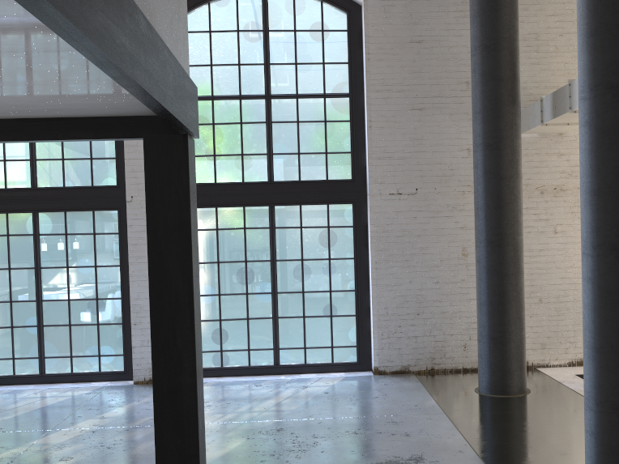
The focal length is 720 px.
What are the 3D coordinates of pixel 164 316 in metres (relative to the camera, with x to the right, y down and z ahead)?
(-0.52, 0.30, 2.58)

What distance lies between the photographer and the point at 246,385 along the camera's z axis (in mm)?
8691

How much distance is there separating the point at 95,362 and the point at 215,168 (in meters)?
2.95

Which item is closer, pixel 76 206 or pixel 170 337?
pixel 170 337

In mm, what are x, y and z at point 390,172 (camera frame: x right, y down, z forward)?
(1030, -746, 9067)

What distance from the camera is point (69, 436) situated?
6752mm

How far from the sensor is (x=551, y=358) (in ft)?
29.8

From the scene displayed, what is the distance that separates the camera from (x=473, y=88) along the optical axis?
7.86 metres

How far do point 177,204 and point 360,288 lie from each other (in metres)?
6.89

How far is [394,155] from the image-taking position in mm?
9072

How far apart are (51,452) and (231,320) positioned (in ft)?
11.2

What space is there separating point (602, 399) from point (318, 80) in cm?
592

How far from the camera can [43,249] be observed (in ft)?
30.7

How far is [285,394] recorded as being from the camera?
8.13m

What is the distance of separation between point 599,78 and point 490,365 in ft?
12.9

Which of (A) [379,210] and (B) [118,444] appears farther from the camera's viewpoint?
(A) [379,210]

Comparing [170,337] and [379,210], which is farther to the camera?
[379,210]

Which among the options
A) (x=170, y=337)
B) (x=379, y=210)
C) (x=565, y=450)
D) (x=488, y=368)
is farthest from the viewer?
(x=379, y=210)

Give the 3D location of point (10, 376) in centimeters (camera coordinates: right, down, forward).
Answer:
(-383, 185, 930)

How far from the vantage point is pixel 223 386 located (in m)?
8.70

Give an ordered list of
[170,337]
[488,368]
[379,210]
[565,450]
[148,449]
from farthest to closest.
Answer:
1. [379,210]
2. [488,368]
3. [148,449]
4. [565,450]
5. [170,337]

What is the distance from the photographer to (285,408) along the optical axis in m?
7.48

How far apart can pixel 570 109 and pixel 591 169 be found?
2.86 metres
